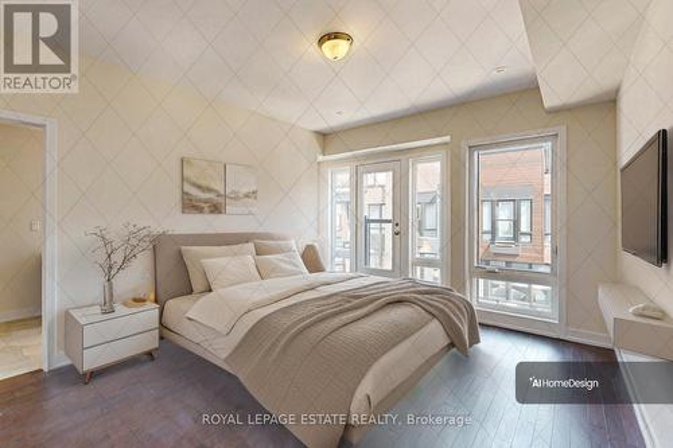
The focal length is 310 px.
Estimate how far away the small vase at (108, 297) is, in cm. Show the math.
Opposite edges: (107, 280), (107, 313)
Real size ≈ 26.8 cm
Size in the image = 313 - 280 = 33 px
Depth = focal length × real size / size in the image = 310 × 26.8 / 33 = 251.8 cm
